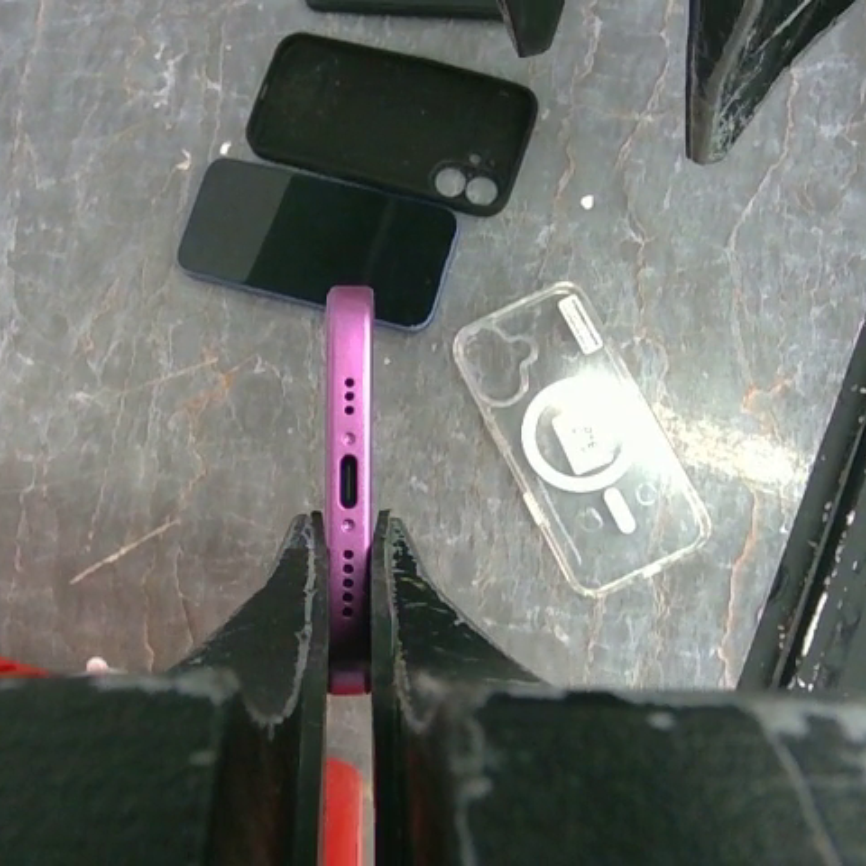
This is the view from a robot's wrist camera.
Q1. What size is the black case located at (370,116) along its longest edge?
A1. 6.0 in

Q2. I'm trying to figure out if the black case located at (370,116) or the purple phone is closer to the camera. Which?
A2. The purple phone

